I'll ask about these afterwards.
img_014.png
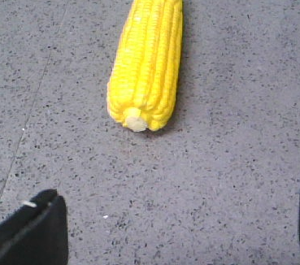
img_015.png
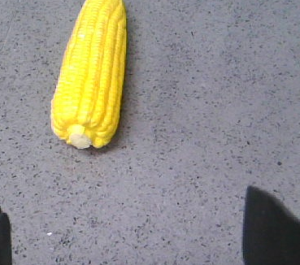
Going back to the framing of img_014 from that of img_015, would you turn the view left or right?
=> left
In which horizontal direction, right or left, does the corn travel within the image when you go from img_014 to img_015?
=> left
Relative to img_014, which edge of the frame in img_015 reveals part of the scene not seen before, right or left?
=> right
